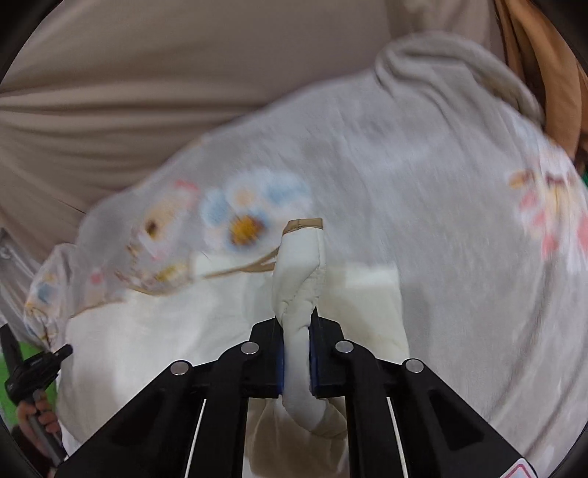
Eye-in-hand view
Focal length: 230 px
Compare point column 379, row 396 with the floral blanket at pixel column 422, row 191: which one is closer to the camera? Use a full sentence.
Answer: For point column 379, row 396 versus the floral blanket at pixel column 422, row 191, closer to the camera is point column 379, row 396.
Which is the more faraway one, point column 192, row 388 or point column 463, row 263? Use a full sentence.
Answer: As for point column 192, row 388 and point column 463, row 263, the farther away is point column 463, row 263.
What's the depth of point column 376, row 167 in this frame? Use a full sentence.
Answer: Point column 376, row 167 appears at a camera distance of 26.2 cm.
